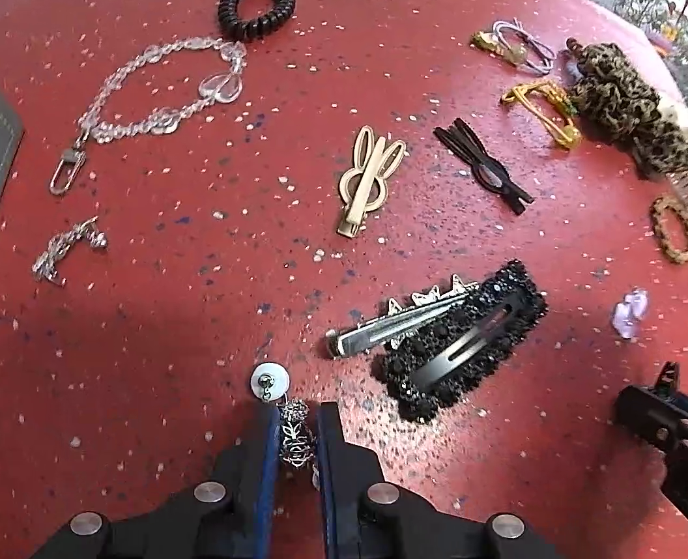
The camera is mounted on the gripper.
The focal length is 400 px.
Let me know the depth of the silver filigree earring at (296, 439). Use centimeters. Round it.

12 centimeters.

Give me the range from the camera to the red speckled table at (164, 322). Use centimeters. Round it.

13 centimeters.

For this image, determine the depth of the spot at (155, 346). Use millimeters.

125 millimeters.

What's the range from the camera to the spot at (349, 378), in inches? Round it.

5 inches.

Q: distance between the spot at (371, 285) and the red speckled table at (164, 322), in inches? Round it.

3 inches.

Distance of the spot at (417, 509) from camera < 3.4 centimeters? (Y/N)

N.

